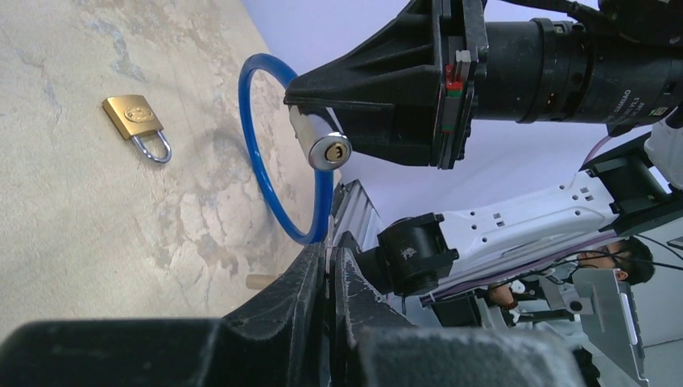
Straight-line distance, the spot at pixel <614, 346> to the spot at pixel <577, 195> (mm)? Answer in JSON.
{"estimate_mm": 425}
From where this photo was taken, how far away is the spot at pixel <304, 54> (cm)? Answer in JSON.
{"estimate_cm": 64.4}
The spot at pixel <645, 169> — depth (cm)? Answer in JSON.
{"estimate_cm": 38.8}
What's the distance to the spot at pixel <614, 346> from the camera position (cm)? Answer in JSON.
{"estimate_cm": 62.9}
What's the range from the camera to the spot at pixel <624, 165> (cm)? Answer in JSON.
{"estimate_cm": 39.7}
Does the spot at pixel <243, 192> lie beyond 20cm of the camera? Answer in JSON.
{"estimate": true}
